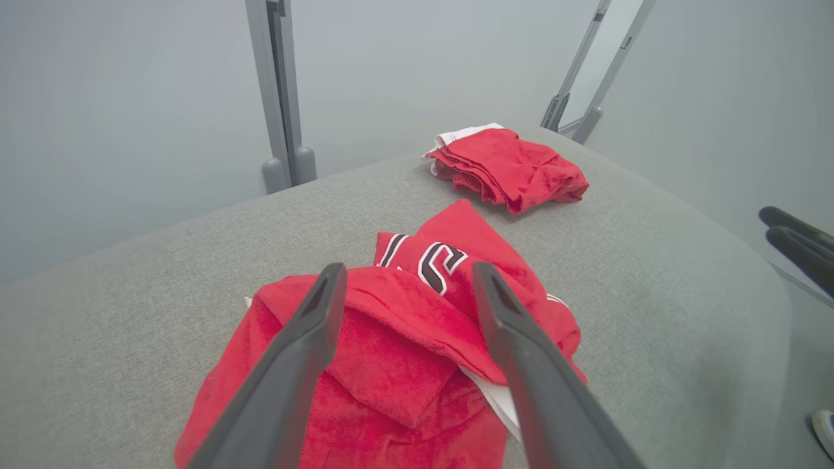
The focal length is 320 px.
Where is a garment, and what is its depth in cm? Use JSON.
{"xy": [496, 165], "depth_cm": 35.5}
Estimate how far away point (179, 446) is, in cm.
16.2
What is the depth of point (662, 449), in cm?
21.7
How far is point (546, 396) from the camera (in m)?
0.062
